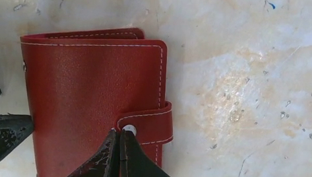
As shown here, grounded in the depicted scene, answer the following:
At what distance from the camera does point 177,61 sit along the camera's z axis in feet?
0.54

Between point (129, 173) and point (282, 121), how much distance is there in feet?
0.38

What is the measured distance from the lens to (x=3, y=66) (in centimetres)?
17.1

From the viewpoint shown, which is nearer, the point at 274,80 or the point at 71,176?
the point at 71,176

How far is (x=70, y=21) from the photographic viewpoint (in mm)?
163

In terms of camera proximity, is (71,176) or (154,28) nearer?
(71,176)

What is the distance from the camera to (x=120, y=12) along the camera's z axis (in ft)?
0.53

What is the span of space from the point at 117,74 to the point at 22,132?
62 mm

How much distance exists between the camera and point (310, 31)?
159mm

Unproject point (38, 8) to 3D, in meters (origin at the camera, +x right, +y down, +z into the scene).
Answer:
(-0.069, -0.047, 0.162)

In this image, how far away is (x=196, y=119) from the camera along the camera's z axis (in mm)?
173

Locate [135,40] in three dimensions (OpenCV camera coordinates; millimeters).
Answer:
(-11, -25, 151)

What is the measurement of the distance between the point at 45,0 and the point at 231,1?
4.09 inches

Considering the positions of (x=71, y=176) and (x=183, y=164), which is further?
(x=183, y=164)

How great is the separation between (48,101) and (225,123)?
103 millimetres

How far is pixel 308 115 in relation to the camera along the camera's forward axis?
0.17m

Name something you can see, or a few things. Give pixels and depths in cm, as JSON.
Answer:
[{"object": "card holder", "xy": [94, 94], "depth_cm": 15.1}]

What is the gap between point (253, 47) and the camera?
16.2 centimetres
